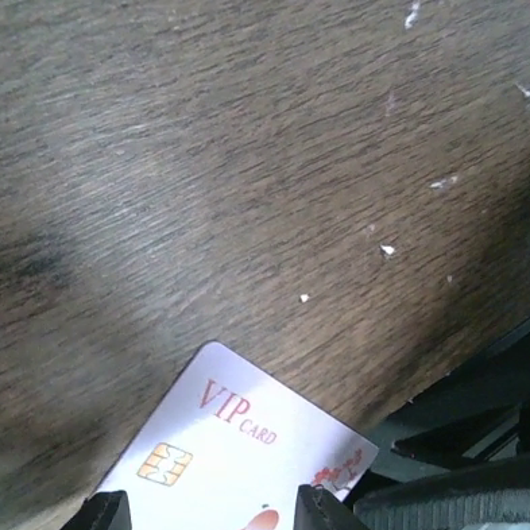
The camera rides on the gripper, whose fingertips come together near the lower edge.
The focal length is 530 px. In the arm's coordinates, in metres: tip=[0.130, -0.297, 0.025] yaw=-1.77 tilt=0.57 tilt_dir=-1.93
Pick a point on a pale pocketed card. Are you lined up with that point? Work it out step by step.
Pale pocketed card: pixel (212, 472)
Going straight down, the gripper lands at: (161, 455)
Error right in the picture ~ 0.013 m
Error up in the picture ~ -0.012 m
Picture right, in the arm's axes = (cos(yaw), sin(yaw)) = (cos(-1.77), sin(-1.77)) = (-0.198, -0.980)
Picture up, in the arm's axes = (-sin(yaw), cos(yaw)) = (0.980, -0.198)
Move = error right * picture right + error up * picture up = 0.013 * (-0.198, -0.980) + (-0.012) * (0.980, -0.198) = (-0.014, -0.010) m
Goal = tip + move = (0.130, -0.297) + (-0.014, -0.010) = (0.116, -0.307) m
Distance to move = sqrt((-0.014)**2 + (-0.010)**2) = 0.017 m
Lined up (within 0.02 m)? 0.017 < 0.02, so yes
